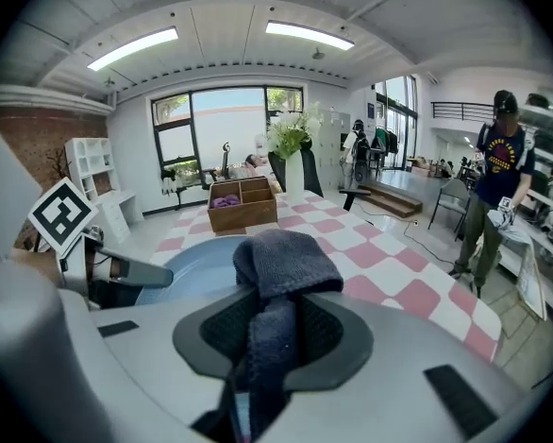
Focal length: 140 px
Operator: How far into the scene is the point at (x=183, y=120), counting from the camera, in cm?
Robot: 238.2 cm
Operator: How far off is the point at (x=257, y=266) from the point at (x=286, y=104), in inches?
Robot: 154.3 in
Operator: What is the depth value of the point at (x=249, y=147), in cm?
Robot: 304.0 cm
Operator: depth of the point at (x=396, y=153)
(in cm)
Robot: 339.2 cm
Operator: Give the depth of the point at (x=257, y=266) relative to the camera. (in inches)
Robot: 3.6 in
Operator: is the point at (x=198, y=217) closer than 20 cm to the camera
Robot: no
